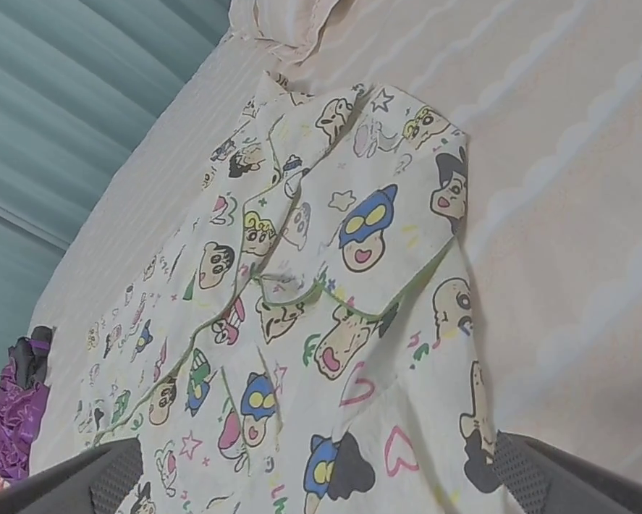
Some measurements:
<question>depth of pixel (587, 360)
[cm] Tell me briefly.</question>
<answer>Along the camera's viewing axis, pixel (587, 360) is 14.1 cm out.</answer>
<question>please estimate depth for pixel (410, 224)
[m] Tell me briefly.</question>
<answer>Pixel (410, 224) is at a depth of 0.219 m.</answer>
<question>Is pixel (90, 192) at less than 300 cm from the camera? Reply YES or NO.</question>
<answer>YES</answer>
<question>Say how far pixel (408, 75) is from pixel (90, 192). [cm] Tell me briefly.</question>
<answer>The Euclidean distance from pixel (408, 75) to pixel (90, 192) measures 173.8 cm.</answer>
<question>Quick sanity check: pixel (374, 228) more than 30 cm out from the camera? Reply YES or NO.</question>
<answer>NO</answer>
